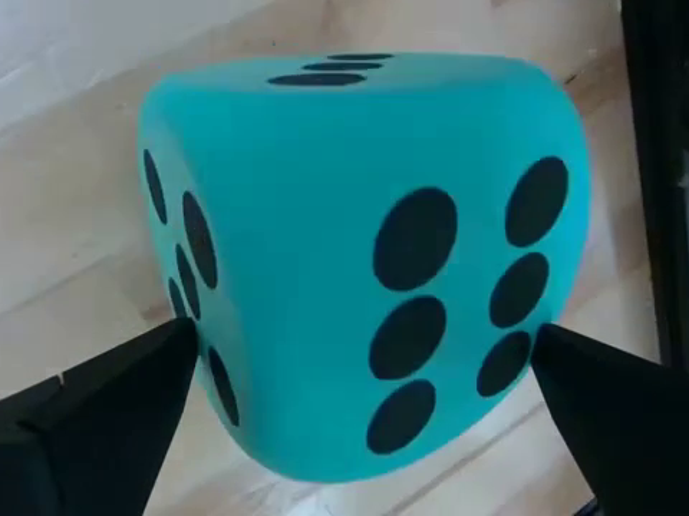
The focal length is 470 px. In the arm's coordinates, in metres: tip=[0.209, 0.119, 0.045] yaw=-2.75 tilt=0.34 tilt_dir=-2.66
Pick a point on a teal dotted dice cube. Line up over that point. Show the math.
Teal dotted dice cube: pixel (358, 251)
Going straight down, the gripper lands at: (367, 338)
Error right in the image ≈ -0.015 m
Error up in the image ≈ 0.031 m
Image right, in the arm's axes = (cos(yaw), sin(yaw)) = (cos(-2.75), sin(-2.75)) = (-0.924, -0.382)
Image up, in the arm's axes = (-sin(yaw), cos(yaw)) = (0.382, -0.924)
Move = error right × image right + error up × image up = -0.015 × (-0.924, -0.382) + 0.031 × (0.382, -0.924) = (0.026, -0.023) m
Goal = tip + move = (0.209, 0.119) + (0.026, -0.023) = (0.235, 0.096) m
Length of the move = √(0.026² + (-0.023)²) = 0.035 m
Already lined up (within 0.02 m)? 0.035 ≥ 0.02, so no
